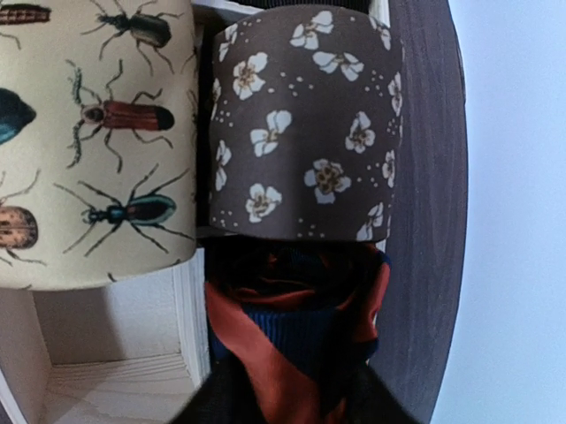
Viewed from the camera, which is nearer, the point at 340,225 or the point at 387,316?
the point at 340,225

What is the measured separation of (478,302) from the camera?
28.9cm

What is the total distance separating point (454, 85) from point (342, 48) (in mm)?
231

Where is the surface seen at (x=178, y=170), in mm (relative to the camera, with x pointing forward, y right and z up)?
(69, -26, 9)

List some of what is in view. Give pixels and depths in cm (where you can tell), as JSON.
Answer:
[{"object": "cream insect-print roll", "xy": [87, 141], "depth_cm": 4.8}, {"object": "tie", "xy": [292, 336]}, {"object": "brown floral roll", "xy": [301, 124], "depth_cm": 6.9}]

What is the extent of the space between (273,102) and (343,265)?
5.0cm

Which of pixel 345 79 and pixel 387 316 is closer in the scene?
pixel 345 79

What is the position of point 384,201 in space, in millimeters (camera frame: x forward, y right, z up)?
(80, 27, 2)

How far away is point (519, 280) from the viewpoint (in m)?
0.244

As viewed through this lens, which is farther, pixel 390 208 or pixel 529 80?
pixel 529 80

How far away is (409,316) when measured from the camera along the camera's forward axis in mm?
235

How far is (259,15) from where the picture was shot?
6.7cm

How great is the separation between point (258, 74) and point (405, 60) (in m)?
0.178

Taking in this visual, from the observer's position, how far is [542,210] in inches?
8.49

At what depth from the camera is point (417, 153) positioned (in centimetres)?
21.1

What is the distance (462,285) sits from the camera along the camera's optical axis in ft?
1.002

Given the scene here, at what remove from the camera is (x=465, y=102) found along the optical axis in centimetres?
24.8

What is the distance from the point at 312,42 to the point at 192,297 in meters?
0.082
